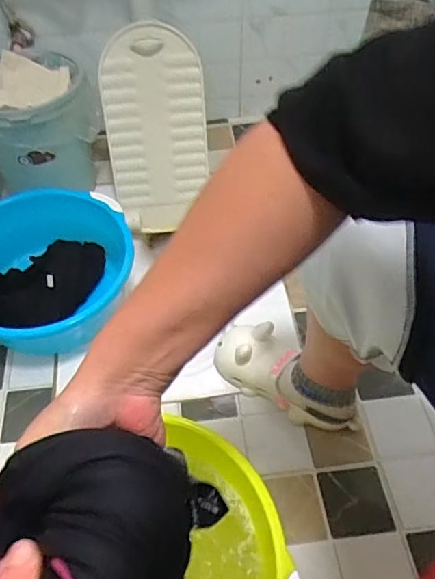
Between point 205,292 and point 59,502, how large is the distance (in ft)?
0.462

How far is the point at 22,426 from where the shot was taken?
86.8 centimetres

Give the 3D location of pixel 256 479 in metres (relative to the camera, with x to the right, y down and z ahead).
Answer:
(0.050, 0.241, 0.660)

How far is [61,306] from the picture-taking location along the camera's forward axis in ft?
3.161

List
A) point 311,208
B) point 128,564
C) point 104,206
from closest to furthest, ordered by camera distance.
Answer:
point 128,564 < point 311,208 < point 104,206

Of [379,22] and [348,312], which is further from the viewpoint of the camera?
[379,22]

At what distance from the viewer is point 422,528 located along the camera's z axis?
2.465 feet

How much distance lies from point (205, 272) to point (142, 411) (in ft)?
0.334

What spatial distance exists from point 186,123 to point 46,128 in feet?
0.985

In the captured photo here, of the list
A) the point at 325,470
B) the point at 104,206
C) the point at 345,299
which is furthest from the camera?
the point at 104,206

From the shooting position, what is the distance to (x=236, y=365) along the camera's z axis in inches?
34.51

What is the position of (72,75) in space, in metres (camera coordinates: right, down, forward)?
(-0.310, -0.457, 1.080)

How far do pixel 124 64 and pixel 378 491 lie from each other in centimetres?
91.7

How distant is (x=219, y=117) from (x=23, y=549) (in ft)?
4.238

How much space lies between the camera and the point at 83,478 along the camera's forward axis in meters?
0.252

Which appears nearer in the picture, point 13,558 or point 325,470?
point 13,558

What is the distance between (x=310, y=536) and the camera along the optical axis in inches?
29.39

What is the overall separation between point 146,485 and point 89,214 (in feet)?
2.747

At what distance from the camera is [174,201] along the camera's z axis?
1.189 metres

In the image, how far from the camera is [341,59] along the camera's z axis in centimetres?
30.2

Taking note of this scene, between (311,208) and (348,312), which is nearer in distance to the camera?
(311,208)

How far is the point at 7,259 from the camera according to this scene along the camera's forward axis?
3.454ft

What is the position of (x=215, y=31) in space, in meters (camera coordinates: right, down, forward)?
(-0.004, -0.625, 1.238)
